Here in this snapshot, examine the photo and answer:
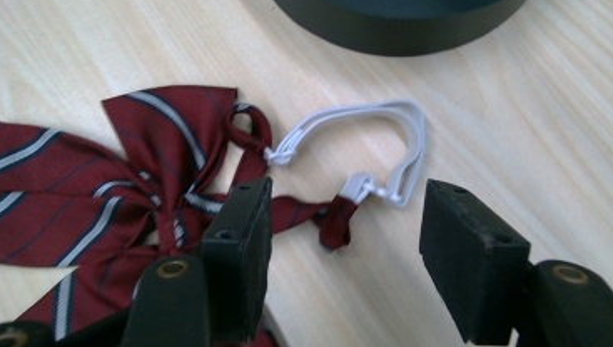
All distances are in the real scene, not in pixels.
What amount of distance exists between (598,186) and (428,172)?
0.239 ft

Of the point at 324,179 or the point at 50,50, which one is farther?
the point at 50,50

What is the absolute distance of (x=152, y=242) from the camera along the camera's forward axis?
15.6cm

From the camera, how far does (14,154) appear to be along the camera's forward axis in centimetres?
16.4

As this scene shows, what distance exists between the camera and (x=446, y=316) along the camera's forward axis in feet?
0.48

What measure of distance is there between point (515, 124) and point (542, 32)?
4.7cm

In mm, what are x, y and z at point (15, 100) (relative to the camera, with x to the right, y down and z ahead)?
(-141, -35, 177)

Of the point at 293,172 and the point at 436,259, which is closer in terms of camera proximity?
the point at 436,259

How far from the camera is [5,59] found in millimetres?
181

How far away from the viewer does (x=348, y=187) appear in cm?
15.7

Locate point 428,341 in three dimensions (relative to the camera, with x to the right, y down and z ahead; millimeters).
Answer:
(50, 69, 147)

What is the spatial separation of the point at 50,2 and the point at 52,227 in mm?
115

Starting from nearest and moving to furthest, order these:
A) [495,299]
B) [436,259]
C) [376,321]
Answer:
[495,299] < [436,259] < [376,321]

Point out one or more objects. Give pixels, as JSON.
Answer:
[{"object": "maroon striped bow tie", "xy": [101, 186]}, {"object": "black oval tray", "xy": [393, 12]}]

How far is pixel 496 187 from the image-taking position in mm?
156

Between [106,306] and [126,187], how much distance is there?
0.164ft

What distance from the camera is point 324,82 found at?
16.8cm

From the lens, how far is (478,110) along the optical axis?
162mm
